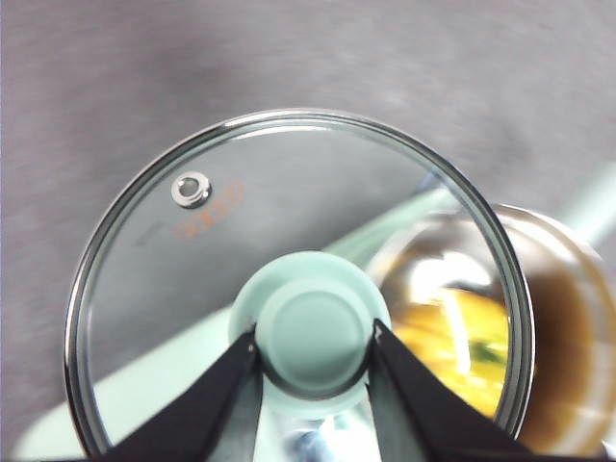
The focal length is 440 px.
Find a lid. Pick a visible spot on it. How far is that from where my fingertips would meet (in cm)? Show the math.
Where the fingertips would meet: at (318, 336), depth ≈ 12.3 cm
Lid: at (166, 332), depth ≈ 33.3 cm
Forward = object depth − fingertip depth = 33.3 − 12.3 = 21.0 cm
Right of the fingertips ≈ -11.4 cm
Down from the fingertips ≈ 4.7 cm
Straight-line distance = √(forward² + right² + down²) = √(21.0² + (-11.4)² + 4.7²) = 24.4 cm
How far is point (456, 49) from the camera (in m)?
0.432
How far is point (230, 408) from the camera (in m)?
0.083
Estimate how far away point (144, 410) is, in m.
0.288
